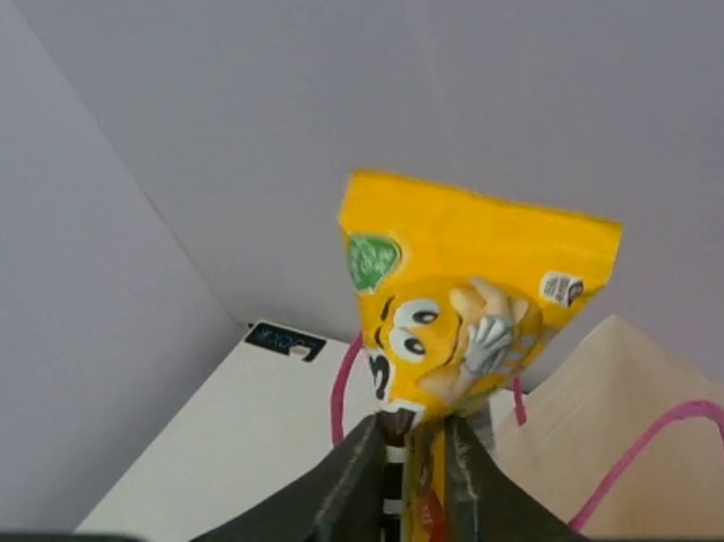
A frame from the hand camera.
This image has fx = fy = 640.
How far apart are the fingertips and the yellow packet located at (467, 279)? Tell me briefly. Measured at the fingertips, my distance to the yellow packet located at (467, 279) is 40 mm.
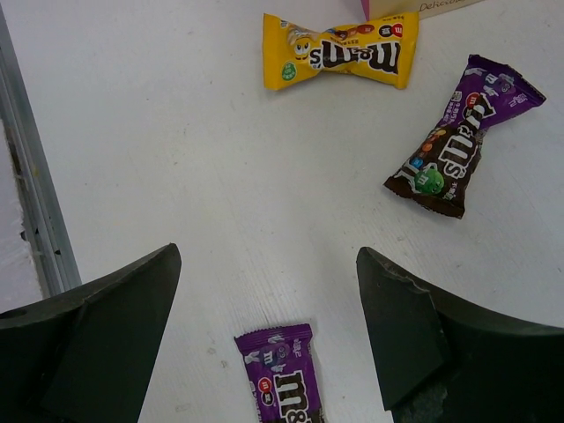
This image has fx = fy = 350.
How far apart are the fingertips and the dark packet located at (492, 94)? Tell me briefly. Measured at the fingertips, my distance to the dark packet located at (492, 94) is 212 mm.
